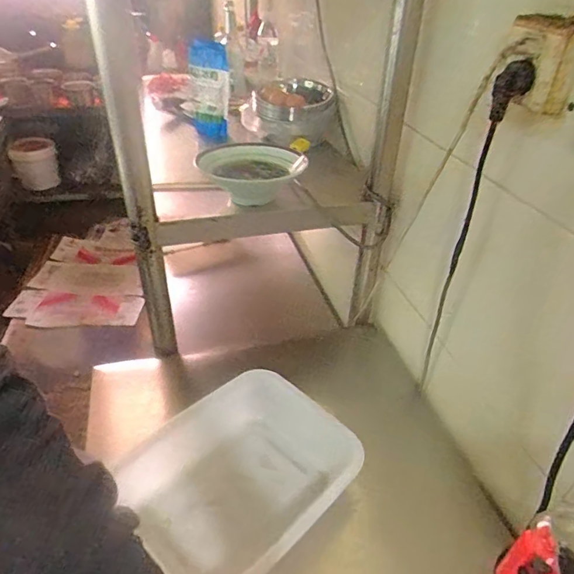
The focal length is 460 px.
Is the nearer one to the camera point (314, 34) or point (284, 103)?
point (284, 103)

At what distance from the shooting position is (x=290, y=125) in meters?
1.05

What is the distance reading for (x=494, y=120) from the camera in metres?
0.55

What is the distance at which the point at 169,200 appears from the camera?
0.82m

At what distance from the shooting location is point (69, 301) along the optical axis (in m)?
2.27

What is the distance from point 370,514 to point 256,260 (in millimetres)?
949

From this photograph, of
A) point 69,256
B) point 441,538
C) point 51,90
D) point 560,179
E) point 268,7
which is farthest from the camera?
point 69,256

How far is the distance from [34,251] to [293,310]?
1.89m

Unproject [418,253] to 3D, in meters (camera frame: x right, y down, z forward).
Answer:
(0.239, -0.060, 0.837)

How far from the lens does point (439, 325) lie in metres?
0.80

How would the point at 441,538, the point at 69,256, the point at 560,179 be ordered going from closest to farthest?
1. the point at 560,179
2. the point at 441,538
3. the point at 69,256

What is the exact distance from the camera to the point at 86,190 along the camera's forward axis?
2.63 m

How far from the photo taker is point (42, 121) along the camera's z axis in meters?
2.44

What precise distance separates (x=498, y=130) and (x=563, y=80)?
8.9 centimetres

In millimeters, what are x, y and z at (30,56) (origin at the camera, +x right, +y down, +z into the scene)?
(-1328, -1192, 2374)

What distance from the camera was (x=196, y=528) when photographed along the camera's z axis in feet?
2.12

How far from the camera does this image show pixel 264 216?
835mm

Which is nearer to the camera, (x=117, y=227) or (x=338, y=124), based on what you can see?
(x=338, y=124)

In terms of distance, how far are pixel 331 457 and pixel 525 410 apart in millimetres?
289

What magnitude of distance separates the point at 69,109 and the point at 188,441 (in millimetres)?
2224

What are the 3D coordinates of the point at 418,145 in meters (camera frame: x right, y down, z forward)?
(0.239, -0.256, 0.834)

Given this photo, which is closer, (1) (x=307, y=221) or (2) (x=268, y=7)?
(1) (x=307, y=221)

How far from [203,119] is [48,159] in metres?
1.83
